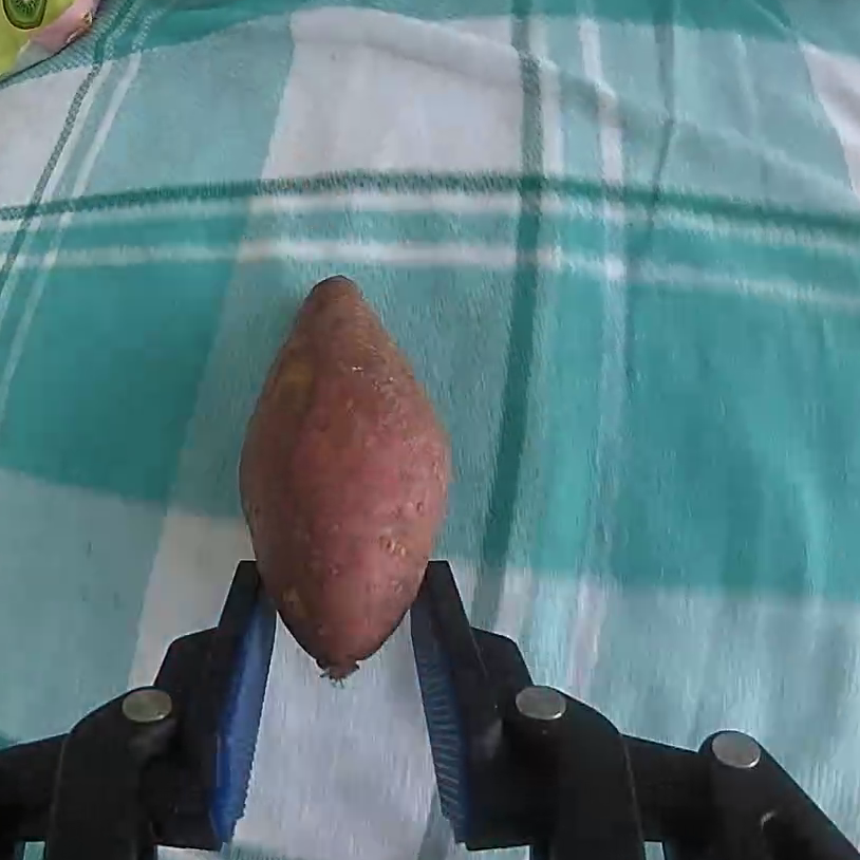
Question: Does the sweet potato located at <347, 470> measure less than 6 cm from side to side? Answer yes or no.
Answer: Yes

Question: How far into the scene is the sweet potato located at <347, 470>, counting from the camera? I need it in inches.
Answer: 4.5 in or so.

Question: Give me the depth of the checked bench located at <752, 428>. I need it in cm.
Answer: About 12.9 cm.

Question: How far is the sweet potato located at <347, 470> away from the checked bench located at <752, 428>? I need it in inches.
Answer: approx 3.8 in

